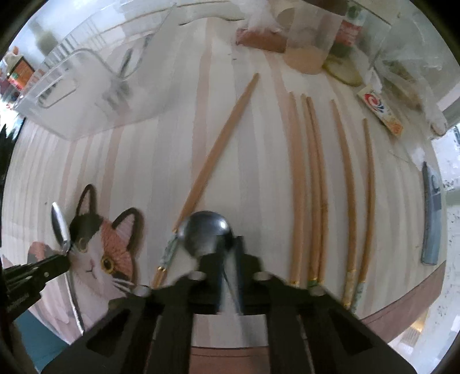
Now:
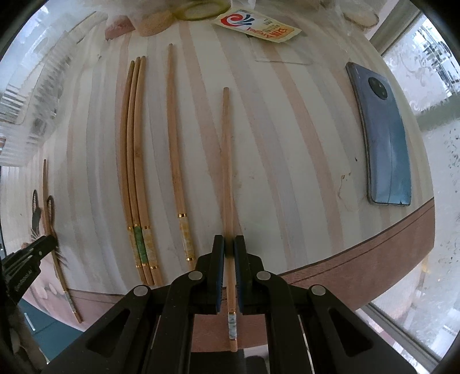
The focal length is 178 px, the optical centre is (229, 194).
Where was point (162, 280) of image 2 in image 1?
hidden
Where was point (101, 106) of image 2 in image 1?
[265, 126]
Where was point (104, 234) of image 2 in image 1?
hidden
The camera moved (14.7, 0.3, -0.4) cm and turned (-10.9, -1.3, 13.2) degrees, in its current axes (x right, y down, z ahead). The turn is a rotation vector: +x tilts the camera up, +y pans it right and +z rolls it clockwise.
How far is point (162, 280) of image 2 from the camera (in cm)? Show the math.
Match in image 1: hidden, so can't triangulate
Estimated depth ≈ 12.0 cm
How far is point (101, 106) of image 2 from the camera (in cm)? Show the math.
Match in image 1: (265, 126)
Lens distortion: too large to triangulate
Estimated depth ≈ 12.9 cm
